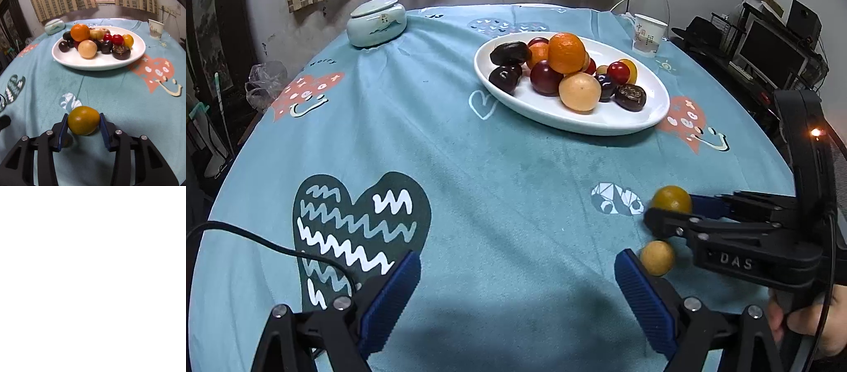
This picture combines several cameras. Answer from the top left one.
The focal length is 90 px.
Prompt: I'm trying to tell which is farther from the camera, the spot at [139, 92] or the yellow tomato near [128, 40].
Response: the yellow tomato near [128, 40]

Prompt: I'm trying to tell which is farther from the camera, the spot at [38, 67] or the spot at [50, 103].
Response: the spot at [38, 67]

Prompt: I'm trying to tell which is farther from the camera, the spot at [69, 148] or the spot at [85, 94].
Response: the spot at [85, 94]

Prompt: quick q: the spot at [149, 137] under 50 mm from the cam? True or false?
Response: false

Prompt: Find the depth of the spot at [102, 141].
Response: 107 mm

